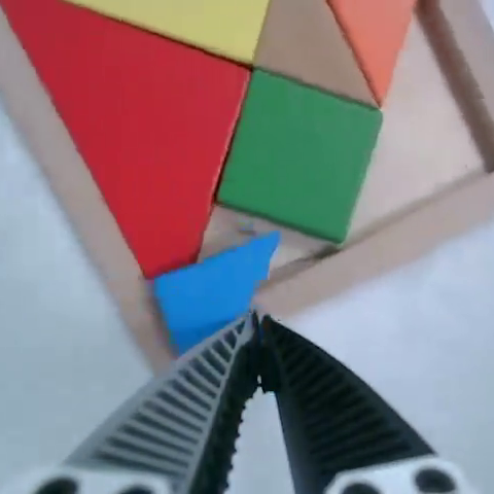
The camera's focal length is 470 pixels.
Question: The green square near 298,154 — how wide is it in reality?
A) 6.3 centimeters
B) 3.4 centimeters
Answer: B

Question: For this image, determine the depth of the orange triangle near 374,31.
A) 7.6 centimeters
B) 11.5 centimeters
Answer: B

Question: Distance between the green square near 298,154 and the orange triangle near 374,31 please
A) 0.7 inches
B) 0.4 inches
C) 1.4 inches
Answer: C

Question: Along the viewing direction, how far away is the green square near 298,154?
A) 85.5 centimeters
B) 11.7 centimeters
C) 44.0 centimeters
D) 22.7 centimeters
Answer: B

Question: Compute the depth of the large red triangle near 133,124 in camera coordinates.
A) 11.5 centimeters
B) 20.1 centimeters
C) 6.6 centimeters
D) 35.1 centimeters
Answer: A

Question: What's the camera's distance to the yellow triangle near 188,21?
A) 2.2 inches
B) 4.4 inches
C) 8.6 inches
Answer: B

